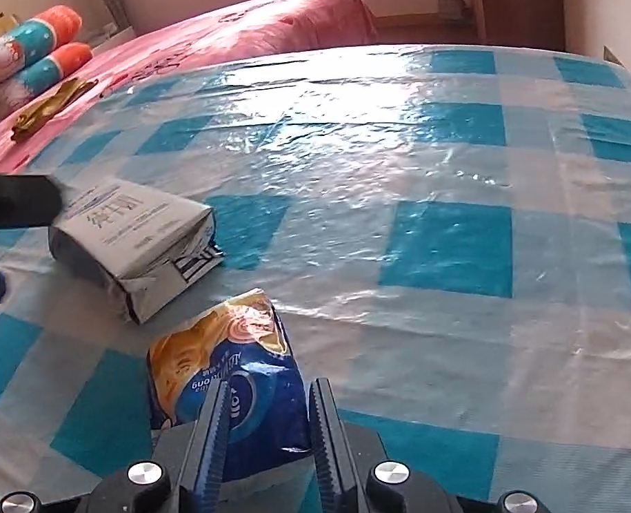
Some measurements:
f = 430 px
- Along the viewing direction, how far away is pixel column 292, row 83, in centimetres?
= 35.2
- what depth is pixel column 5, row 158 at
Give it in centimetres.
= 97.7
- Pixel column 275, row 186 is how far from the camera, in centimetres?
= 24.1
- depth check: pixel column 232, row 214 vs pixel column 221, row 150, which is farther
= pixel column 221, row 150
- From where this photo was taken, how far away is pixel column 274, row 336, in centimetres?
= 13.4
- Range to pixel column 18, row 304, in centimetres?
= 22.1
